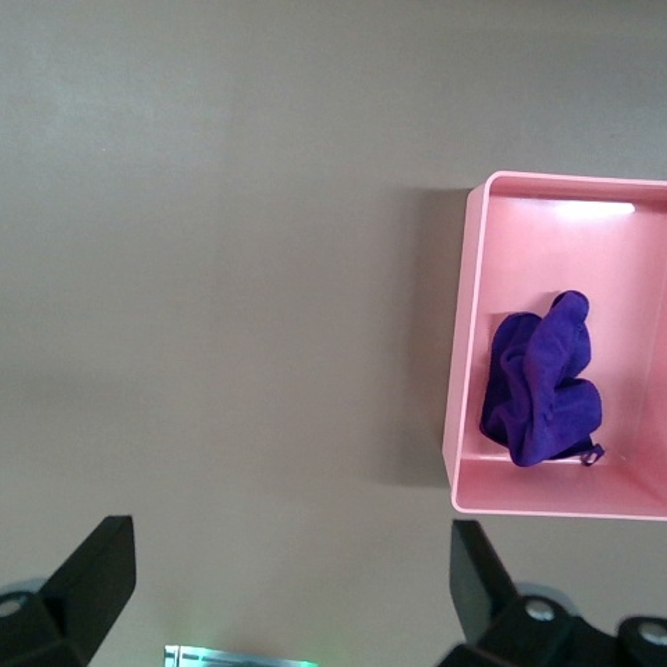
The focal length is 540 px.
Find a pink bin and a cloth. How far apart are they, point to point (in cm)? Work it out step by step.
Pink bin: pixel (656, 250), depth ~ 56.6 cm
Cloth: pixel (542, 413), depth ~ 52.3 cm
Gap in the image plane ~ 21.6 cm
Depth gap = 56.6 - 52.3 = 4.3 cm
Distance = sqrt(gap in the image plane**2 + depth gap**2) = sqrt(21.6**2 + 4.3**2) = 22.0 cm
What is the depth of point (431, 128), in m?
0.54
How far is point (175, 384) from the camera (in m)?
0.60
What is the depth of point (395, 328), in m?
0.59
